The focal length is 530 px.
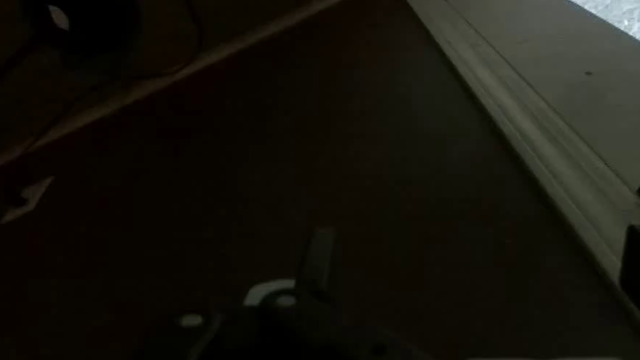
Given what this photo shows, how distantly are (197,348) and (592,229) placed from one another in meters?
0.37

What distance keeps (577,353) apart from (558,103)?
0.937 feet

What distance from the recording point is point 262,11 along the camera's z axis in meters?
1.12

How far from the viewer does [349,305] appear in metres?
0.45

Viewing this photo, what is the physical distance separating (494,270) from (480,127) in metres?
0.20

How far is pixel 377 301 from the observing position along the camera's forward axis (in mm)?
440

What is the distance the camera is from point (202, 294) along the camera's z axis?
565 millimetres

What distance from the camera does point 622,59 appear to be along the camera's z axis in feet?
1.75

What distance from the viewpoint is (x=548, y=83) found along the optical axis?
0.56 m

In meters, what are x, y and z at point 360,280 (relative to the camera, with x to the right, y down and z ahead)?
(0.036, 0.089, 0.468)

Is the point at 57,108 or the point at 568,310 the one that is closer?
the point at 568,310

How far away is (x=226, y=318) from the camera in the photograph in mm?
120

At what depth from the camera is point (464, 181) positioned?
1.665ft

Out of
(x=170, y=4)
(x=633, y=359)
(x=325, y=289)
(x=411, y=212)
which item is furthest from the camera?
(x=170, y=4)

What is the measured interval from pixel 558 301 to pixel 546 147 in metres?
0.17

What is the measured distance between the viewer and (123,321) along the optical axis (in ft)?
1.95

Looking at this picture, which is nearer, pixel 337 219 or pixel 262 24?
pixel 337 219

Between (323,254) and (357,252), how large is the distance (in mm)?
363

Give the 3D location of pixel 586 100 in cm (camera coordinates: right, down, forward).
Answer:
(26.7, -8.0, 51.1)

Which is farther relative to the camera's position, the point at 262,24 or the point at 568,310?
the point at 262,24

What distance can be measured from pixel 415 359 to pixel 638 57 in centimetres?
55.9

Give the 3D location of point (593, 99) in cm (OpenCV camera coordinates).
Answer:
(27.3, -8.0, 50.6)

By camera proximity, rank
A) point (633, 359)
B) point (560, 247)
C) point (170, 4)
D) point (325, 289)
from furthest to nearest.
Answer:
point (170, 4), point (560, 247), point (633, 359), point (325, 289)
